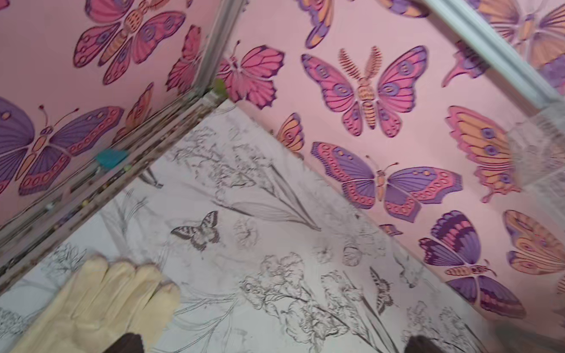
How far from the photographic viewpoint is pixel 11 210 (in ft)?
1.253

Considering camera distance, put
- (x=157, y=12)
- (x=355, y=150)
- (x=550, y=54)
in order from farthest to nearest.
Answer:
(x=355, y=150)
(x=550, y=54)
(x=157, y=12)

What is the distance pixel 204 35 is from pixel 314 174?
0.370 metres

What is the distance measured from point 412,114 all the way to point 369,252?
299 mm

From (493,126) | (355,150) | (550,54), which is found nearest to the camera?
(550,54)

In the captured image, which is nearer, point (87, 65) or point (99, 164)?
point (87, 65)

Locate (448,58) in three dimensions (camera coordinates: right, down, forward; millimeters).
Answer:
(291, -192, 518)

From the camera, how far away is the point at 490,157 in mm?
581

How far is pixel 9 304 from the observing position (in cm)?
31.2

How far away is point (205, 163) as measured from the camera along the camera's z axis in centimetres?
55.8

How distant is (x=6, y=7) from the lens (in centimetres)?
23.2

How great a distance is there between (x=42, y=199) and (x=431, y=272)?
84.3 centimetres

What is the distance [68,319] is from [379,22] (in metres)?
0.620

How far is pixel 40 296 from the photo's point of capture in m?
0.328

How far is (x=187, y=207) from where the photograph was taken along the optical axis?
492 mm

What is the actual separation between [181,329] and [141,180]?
229mm

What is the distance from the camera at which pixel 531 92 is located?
467 mm

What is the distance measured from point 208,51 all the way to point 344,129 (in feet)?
1.118

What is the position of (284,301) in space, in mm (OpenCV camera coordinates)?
(3, 205, 491)

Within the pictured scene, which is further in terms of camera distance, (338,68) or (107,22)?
(338,68)

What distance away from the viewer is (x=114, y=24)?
1.141 feet

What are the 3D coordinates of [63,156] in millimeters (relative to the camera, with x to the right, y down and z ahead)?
(-316, -27, 412)

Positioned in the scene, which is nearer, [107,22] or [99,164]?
[107,22]
